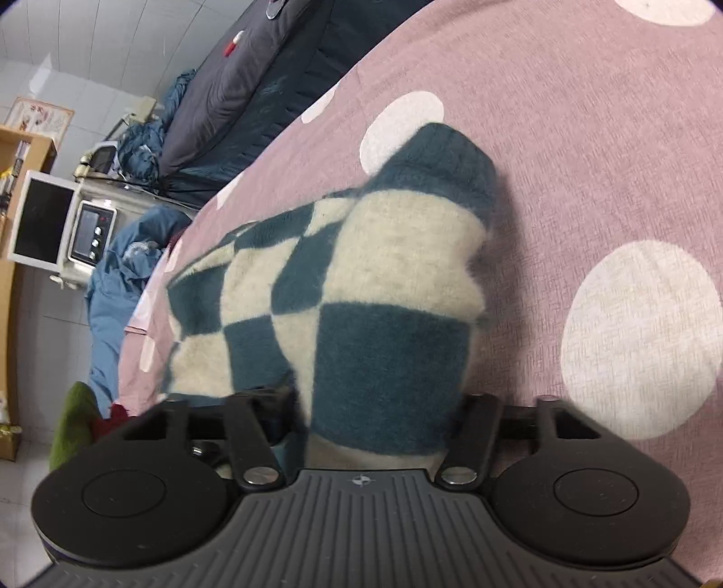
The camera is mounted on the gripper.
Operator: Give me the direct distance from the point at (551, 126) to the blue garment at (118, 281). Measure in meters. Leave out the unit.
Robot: 0.839
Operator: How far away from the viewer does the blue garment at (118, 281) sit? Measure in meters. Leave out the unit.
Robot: 0.631
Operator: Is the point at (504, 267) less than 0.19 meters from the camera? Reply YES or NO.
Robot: YES
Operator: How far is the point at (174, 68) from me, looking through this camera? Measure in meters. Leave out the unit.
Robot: 1.317
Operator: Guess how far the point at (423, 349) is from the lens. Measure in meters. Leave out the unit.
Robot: 0.086
